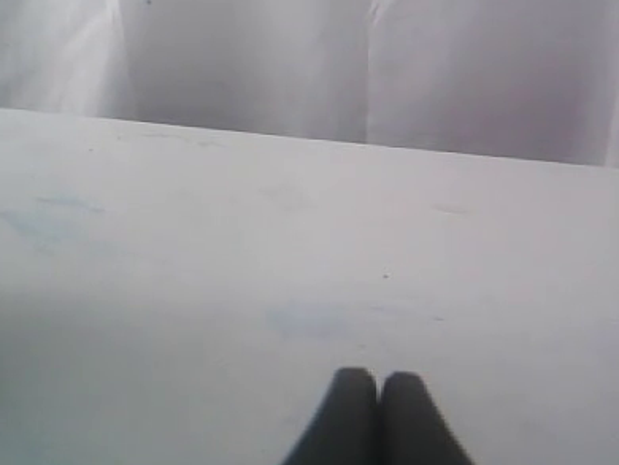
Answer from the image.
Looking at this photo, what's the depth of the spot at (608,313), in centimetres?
The distance from the camera to the spot at (608,313) is 48.9 cm.

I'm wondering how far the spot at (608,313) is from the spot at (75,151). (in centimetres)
Taking depth into account, the spot at (75,151) and the spot at (608,313) are 45.2 cm apart.

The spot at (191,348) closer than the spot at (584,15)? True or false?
true

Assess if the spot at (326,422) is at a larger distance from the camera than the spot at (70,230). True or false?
false

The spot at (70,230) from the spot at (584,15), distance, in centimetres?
A straight line from the spot at (70,230) to the spot at (584,15) would be 49.9 cm long.

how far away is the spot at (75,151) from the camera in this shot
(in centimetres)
From the lens, the spot at (75,151) is about 68.6 cm away.

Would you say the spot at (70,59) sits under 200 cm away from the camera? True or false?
true

